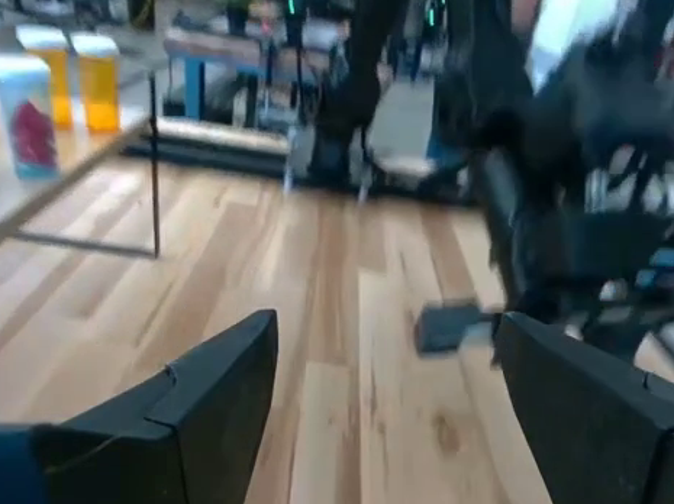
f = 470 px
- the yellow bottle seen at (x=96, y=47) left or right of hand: left
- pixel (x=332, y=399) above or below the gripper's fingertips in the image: below
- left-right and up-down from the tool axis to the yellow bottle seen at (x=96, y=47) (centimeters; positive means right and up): [-18.8, 7.9]
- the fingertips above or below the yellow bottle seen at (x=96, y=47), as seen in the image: below
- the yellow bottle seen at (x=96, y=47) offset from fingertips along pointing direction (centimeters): 24.9
